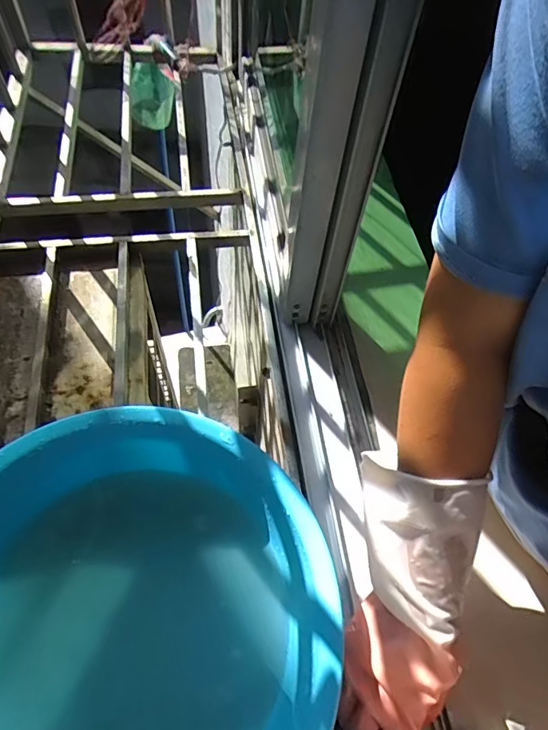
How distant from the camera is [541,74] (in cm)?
20.3

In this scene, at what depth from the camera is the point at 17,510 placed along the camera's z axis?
1.348 feet

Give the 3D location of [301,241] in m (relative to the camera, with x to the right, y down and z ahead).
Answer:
(0.029, -0.129, 0.493)

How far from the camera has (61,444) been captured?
40.9 cm

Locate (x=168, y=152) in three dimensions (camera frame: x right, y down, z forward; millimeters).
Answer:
(-283, -569, 1259)

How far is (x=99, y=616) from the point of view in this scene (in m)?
0.421

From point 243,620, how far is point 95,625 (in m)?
0.131

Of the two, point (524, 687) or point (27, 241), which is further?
point (27, 241)

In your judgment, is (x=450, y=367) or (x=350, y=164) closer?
(x=450, y=367)

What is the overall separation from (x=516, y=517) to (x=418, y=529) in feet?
0.348

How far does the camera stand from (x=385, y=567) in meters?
0.366

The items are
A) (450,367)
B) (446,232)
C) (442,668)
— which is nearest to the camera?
(446,232)

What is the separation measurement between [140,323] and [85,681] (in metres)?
0.395

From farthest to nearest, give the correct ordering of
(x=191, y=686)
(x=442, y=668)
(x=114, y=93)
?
(x=114, y=93) → (x=191, y=686) → (x=442, y=668)

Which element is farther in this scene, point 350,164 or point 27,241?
point 27,241

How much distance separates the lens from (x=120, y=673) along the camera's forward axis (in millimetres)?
398

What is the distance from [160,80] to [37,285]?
67.4cm

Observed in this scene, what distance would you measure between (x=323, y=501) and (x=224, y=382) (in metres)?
1.532

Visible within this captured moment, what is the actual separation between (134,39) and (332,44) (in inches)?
35.04

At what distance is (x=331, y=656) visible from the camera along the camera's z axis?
32.9cm

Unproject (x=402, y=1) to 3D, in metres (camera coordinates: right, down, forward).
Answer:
(0.081, -0.230, 0.298)

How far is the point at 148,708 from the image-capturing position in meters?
0.383

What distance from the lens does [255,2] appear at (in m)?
0.791
